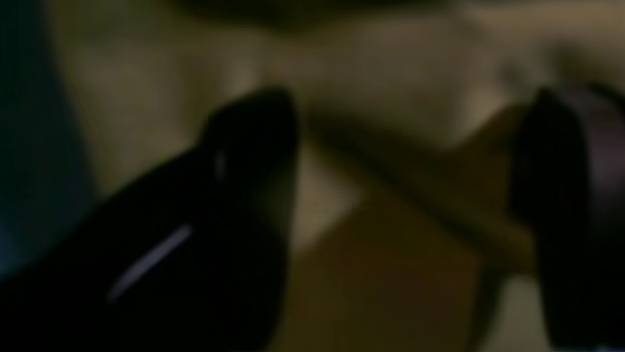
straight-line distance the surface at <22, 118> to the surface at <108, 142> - 3.3 cm
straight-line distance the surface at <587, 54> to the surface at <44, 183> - 13.3 cm
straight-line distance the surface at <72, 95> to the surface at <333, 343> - 7.9 cm
